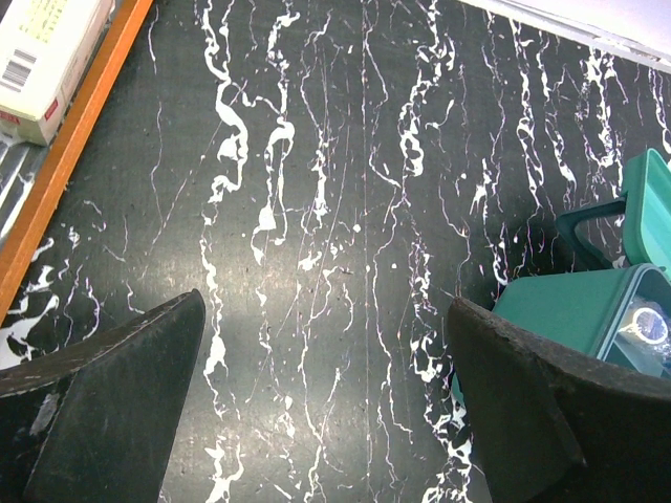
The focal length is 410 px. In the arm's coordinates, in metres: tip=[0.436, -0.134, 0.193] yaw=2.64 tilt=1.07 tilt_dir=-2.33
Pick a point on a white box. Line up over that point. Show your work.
White box: pixel (47, 52)
Where the gripper would land: (228, 310)
Offset right in the picture: about -0.116 m
Offset up in the picture: about 0.139 m
Picture right, in the arm's axes = (cos(yaw), sin(yaw)) = (cos(2.64), sin(2.64)) = (-0.877, 0.481)
Picture up, in the arm's axes = (-sin(yaw), cos(yaw)) = (-0.481, -0.877)
Move = offset right * picture right + offset up * picture up = -0.116 * (-0.877, 0.481) + 0.139 * (-0.481, -0.877) = (0.035, -0.178) m
Goal = tip + move = (0.436, -0.134) + (0.035, -0.178) = (0.471, -0.312) m
Distance to move = sqrt(0.035^2 + (-0.178)^2) = 0.181 m
Lined up already (within 0.02 m)? 0.181 >= 0.02, so no
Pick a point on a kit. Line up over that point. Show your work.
Kit: pixel (571, 309)
Where the gripper would land: (228, 310)
Offset right in the picture: about 0.253 m
Offset up in the picture: about 0.001 m
Picture right, in the arm's axes = (cos(yaw), sin(yaw)) = (cos(2.64), sin(2.64)) = (-0.877, 0.481)
Picture up, in the arm's axes = (-sin(yaw), cos(yaw)) = (-0.481, -0.877)
Move = offset right * picture right + offset up * picture up = 0.253 * (-0.877, 0.481) + 0.001 * (-0.481, -0.877) = (-0.222, 0.121) m
Goal = tip + move = (0.436, -0.134) + (-0.222, 0.121) = (0.214, -0.013) m
Distance to move = sqrt((-0.222)^2 + 0.121^2) = 0.253 m
Lined up already (within 0.02 m)? 0.253 >= 0.02, so no
